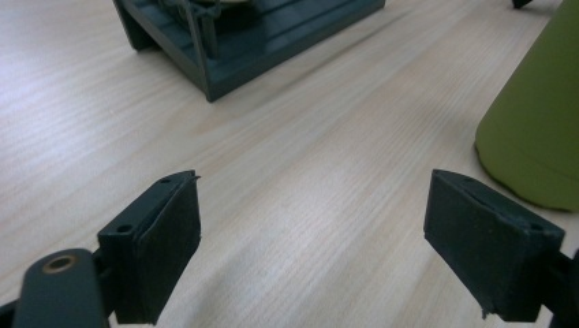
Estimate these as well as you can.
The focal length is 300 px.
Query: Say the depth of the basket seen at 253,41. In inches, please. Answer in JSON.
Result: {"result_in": 8.3}
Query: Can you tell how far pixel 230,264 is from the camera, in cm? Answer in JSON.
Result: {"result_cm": 12.5}
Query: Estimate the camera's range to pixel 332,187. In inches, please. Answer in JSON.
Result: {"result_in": 6.1}
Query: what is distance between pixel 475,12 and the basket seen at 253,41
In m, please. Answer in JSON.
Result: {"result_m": 0.255}
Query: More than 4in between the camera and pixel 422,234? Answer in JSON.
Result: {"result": true}
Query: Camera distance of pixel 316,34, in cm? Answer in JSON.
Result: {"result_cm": 24.1}
